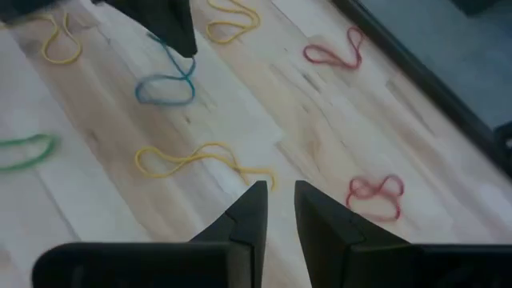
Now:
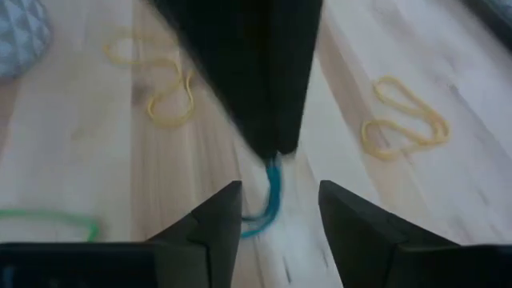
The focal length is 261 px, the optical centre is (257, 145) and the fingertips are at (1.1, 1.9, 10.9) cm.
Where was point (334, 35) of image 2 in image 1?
out of view
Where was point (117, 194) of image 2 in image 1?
[54, 117]
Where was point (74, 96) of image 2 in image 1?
out of view
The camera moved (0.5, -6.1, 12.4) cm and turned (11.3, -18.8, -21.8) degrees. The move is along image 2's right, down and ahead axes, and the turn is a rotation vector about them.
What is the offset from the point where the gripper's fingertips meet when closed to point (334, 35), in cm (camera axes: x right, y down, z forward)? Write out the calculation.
Match in image 1: out of view, so can't triangulate
Estimated depth ≈ 28.1 cm
Right of the camera = (x - centre x) × depth / focal length = (334 - 257) × 28.1 / 261 = 8.3 cm
Down from the camera = (y - centre y) × depth / focal length = (35 - 145) × 28.1 / 261 = -11.8 cm
From the fingertips = (right, down, depth) - fingertips = (8.3, -11.8, 28.1) - (1.1, 1.9, 10.9) = (7.2, -13.7, 17.2) cm
Between the fingers? no
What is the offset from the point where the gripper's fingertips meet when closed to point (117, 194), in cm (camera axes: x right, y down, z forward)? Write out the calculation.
Match in image 1: (54, 117)
Lens distortion: small
Without the rotation = (54, 117) rotated by (-11.3, 18.8, 21.8) degrees = (179, 122)
Shift in y = 122 - 194 = -72 px
Pixels from centre = 122 - 145 = -23 px
Depth = (focal length × move down - pixels from centre × move ahead) / shift = (261 × (-6.1) - (-23) × 12.4) / (-72) = (-1592.1 - (-285.2)) / (-72) = -1306.9 / (-72) = 18.2 cm
Right of the camera = (x - centre x) × depth / focal length = (117 - 257) × 18.2 / 261 = -9.8 cm
Down from the camera = (y - centre y) × depth / focal length = (194 - 145) × 18.2 / 261 = 3.4 cm
From the fingertips = (right, down, depth) - fingertips = (-9.8, 3.4, 18.2) - (1.1, 1.9, 10.9) = (-10.9, 1.5, 7.3) cm
Between the fingers? no
